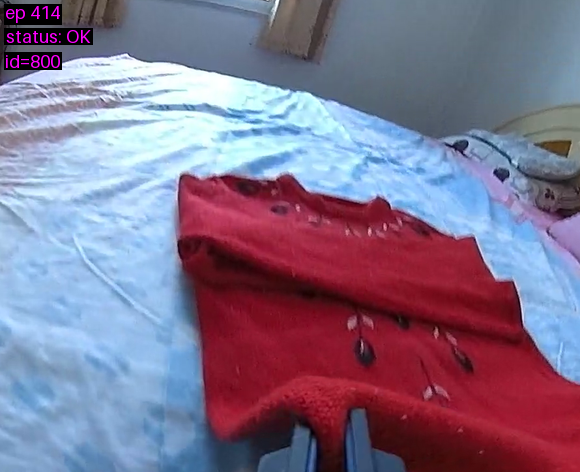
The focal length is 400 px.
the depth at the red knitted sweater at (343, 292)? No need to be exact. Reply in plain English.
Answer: Relative to the camera, the red knitted sweater at (343, 292) sits at a depth of 33 cm.
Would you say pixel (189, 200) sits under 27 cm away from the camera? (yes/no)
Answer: No.
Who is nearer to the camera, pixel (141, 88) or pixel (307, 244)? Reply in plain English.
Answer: Between pixel (141, 88) and pixel (307, 244), the one closer to the camera is pixel (307, 244).
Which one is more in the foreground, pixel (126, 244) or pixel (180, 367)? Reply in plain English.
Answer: Between pixel (126, 244) and pixel (180, 367), the one that comes first in depth is pixel (180, 367).
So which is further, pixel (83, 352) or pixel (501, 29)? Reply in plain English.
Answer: Of pixel (83, 352) and pixel (501, 29), the one farther from the camera is pixel (501, 29).
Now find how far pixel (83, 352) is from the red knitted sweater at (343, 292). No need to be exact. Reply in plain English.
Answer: The estimated distance from pixel (83, 352) to the red knitted sweater at (343, 292) is 21 cm.
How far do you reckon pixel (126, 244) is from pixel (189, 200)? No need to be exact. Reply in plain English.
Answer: The estimated distance from pixel (189, 200) to pixel (126, 244) is 8 cm.
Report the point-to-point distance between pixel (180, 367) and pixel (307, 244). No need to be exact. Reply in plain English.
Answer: From pixel (180, 367) to pixel (307, 244) it is 18 cm.
